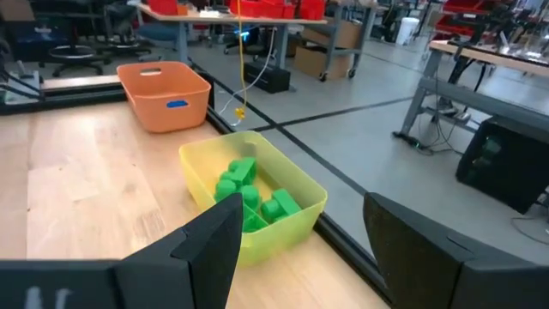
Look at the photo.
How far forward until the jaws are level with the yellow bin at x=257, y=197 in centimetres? roughly 22.6 cm
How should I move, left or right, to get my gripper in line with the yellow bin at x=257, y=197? left
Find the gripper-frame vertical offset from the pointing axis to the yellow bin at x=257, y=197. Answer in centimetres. 12.3 cm down
